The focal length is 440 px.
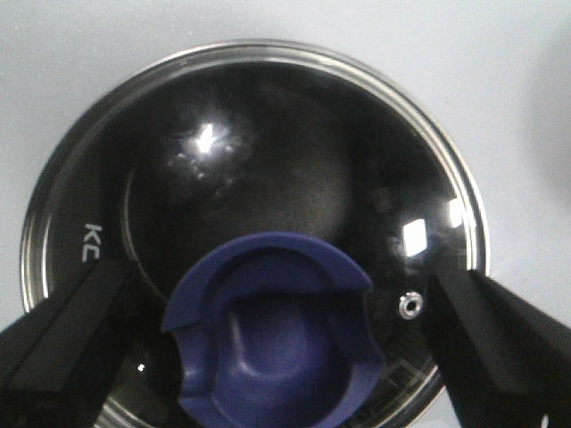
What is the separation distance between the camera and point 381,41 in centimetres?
24.0

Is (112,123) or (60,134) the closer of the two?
(112,123)

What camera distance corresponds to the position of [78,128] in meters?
0.156

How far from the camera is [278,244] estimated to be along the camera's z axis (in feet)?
0.365

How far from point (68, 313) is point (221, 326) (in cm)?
4.2

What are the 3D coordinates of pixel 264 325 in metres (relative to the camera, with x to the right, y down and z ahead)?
(-0.006, 0.035, 0.119)

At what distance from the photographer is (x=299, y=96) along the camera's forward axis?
0.188 metres

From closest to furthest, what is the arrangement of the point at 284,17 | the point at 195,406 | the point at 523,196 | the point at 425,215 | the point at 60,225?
the point at 195,406 < the point at 60,225 < the point at 425,215 < the point at 284,17 < the point at 523,196

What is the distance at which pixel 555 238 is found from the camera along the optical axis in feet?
0.900

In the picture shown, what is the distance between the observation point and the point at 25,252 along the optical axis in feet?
0.487

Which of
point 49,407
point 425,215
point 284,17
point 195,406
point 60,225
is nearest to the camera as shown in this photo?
point 49,407

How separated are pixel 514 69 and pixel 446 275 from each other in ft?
0.652

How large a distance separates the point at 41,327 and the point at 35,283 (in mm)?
80

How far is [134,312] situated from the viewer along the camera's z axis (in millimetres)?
99

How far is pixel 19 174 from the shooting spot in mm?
237

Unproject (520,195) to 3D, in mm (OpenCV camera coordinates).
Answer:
(142, 1, 267)

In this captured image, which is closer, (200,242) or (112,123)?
(112,123)

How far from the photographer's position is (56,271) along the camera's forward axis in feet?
0.510

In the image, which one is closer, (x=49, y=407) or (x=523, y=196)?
(x=49, y=407)

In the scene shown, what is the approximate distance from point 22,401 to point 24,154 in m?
0.199

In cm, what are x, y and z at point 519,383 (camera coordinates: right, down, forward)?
(3.9, 3.2, 7.4)

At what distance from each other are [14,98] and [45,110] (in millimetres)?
16

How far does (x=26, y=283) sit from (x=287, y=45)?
12.6 cm
